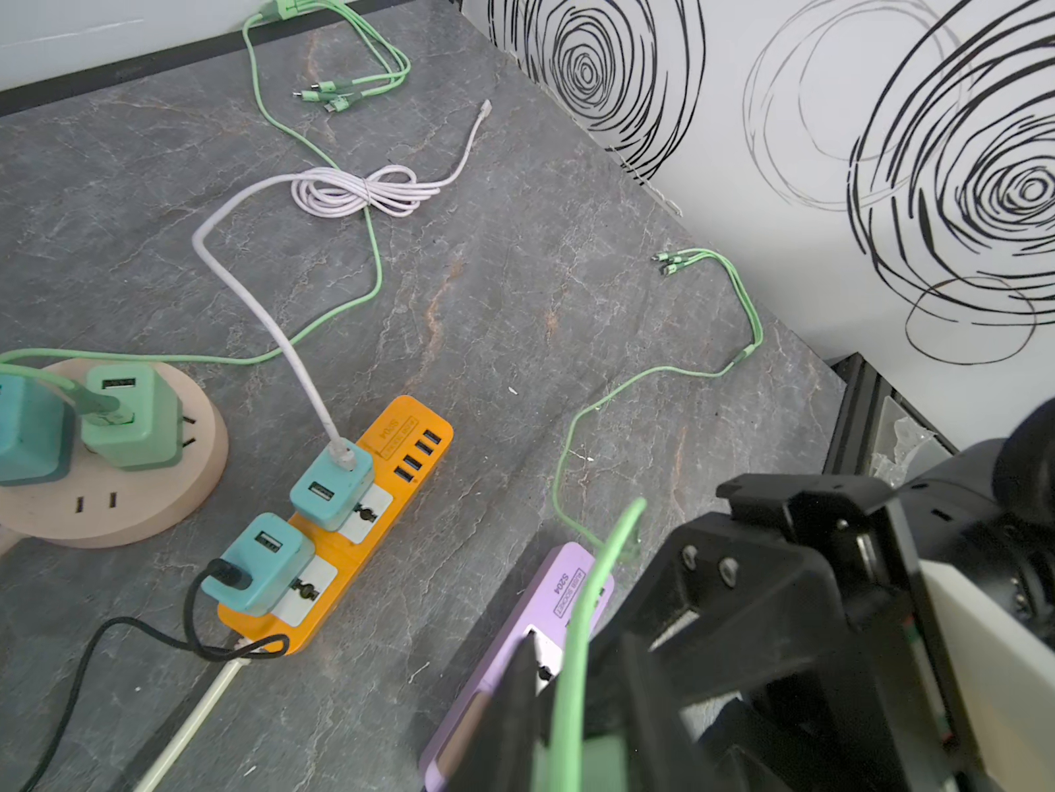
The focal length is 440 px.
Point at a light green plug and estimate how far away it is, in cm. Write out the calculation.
Pixel: (140, 443)
Edge pixels: (131, 363), (131, 469)
Apparent size = 469 - 363 = 106 px
Physical size ~ 5.3 cm
Distance = focal length * physical size / apparent size = 440 * 5.3 / 106 = 22.0 cm
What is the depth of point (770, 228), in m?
0.579
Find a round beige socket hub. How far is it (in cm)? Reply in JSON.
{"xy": [105, 507], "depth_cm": 23.4}
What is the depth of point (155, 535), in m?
0.258
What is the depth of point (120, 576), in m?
0.248
